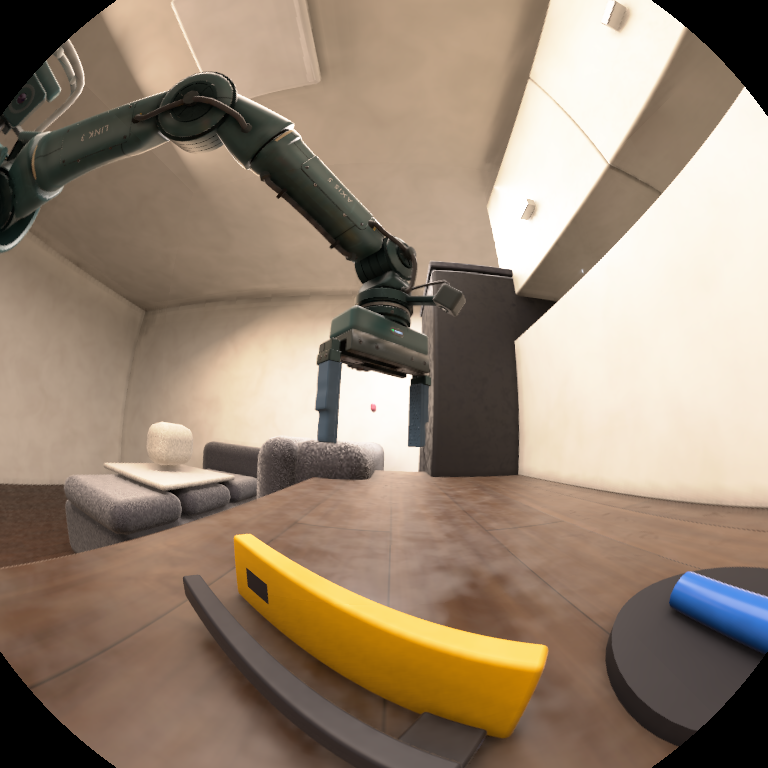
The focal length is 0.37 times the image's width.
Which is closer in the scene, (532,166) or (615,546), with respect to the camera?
(615,546)

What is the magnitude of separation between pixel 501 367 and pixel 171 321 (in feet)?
13.83

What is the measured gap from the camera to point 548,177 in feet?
2.43

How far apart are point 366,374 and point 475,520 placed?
2574 millimetres

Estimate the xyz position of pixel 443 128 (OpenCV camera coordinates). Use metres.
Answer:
(0.335, -1.440, 1.102)

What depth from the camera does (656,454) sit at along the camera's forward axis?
35.8 cm

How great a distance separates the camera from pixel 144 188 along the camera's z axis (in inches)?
48.37

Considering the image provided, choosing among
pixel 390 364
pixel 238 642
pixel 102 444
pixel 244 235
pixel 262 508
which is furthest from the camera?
pixel 102 444

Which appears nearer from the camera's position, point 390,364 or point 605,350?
point 390,364

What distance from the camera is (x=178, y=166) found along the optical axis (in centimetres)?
116.0

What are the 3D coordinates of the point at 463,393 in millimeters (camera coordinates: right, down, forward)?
(322, 38, 1111)

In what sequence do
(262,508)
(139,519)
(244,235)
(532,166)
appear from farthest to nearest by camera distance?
(244,235) → (139,519) → (532,166) → (262,508)

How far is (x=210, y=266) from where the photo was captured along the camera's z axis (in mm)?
2437

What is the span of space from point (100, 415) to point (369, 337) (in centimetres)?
450.9

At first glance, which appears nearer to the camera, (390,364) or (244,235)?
(390,364)

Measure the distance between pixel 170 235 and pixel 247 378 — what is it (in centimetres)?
179.8

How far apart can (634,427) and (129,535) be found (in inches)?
80.73

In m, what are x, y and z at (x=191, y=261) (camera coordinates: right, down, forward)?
(-2.032, -1.293, 2.297)

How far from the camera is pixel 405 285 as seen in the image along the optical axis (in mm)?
307

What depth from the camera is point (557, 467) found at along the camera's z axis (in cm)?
74.7

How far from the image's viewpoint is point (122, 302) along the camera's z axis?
2.76 metres

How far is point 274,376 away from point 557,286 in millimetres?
2793

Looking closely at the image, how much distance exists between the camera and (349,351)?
0.854ft
